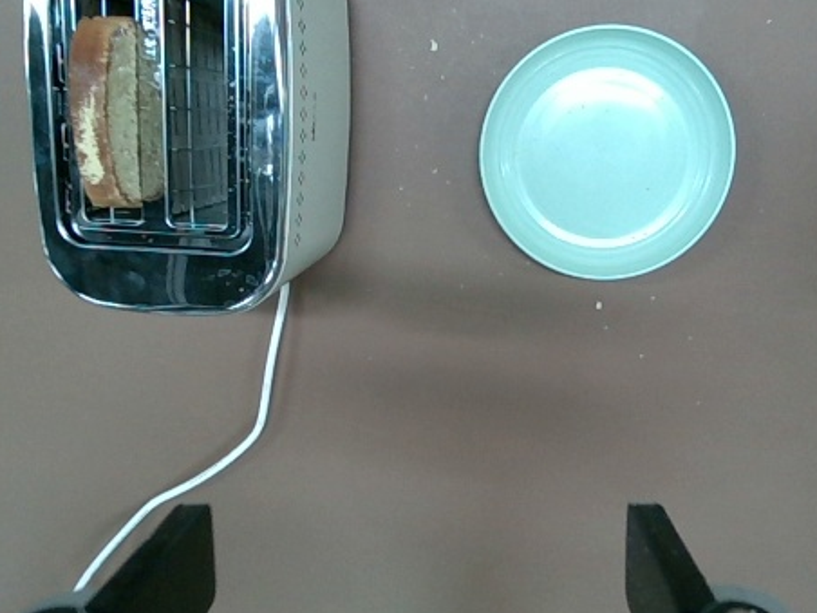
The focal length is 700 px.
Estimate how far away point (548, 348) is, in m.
0.605
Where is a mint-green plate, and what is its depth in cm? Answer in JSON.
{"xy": [608, 136], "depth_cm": 56.2}
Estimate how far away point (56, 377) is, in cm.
63.5
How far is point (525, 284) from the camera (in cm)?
59.5
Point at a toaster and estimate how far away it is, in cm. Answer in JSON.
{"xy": [237, 11], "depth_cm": 38.9}
